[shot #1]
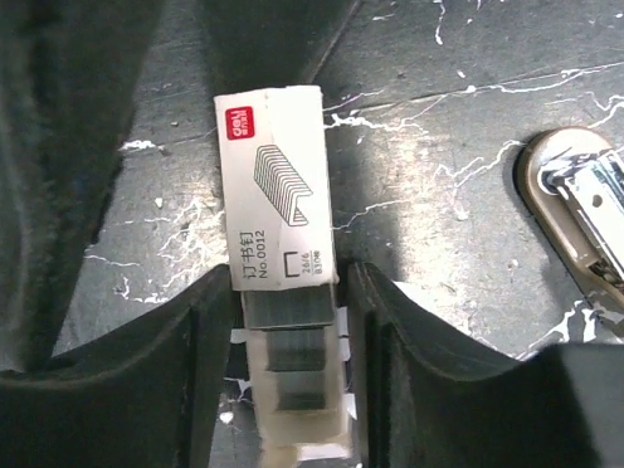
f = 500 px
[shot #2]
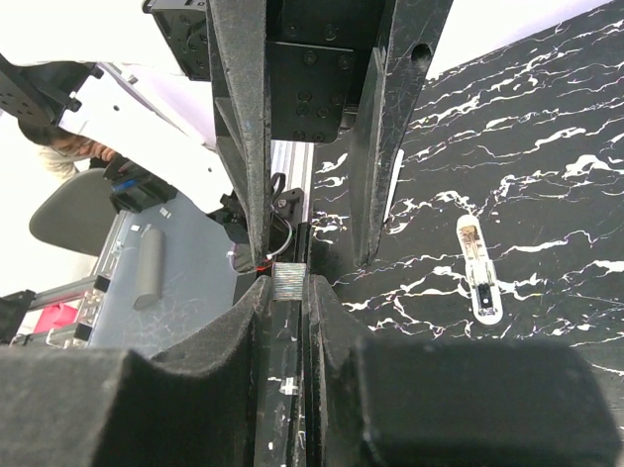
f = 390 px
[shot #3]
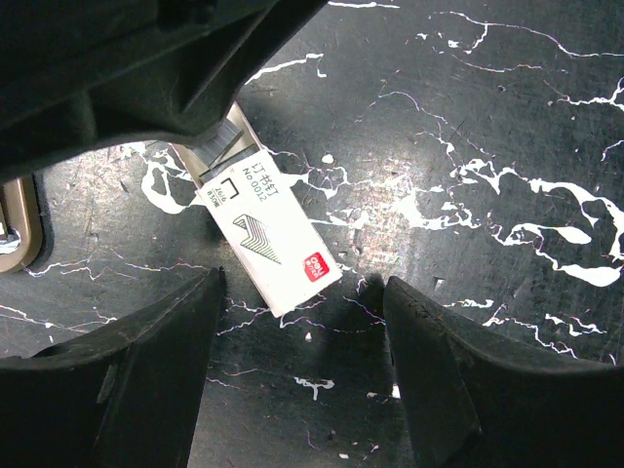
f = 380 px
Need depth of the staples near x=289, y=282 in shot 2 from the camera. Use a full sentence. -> The staples near x=289, y=282 in shot 2 has a depth from the camera of 15.2 centimetres.
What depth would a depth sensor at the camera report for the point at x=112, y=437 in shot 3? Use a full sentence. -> The point at x=112, y=437 in shot 3 sits 6.9 centimetres from the camera.
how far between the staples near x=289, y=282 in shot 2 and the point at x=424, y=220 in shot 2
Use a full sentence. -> Measured in 3D, the distance from the staples near x=289, y=282 in shot 2 to the point at x=424, y=220 in shot 2 is 38.6 centimetres.
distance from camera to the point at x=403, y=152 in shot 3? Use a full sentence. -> Measured from the camera, the point at x=403, y=152 in shot 3 is 15.8 centimetres away.
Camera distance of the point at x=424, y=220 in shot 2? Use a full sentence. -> Relative to the camera, the point at x=424, y=220 in shot 2 sits at a depth of 50.3 centimetres.
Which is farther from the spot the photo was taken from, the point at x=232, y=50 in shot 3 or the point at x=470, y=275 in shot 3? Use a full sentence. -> Given the point at x=232, y=50 in shot 3 and the point at x=470, y=275 in shot 3, the farther one from the lens is the point at x=470, y=275 in shot 3.
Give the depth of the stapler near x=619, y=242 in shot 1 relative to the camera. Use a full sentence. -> The distance between the lens and the stapler near x=619, y=242 in shot 1 is 13.1 centimetres.
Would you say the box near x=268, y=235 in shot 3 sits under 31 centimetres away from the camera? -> yes
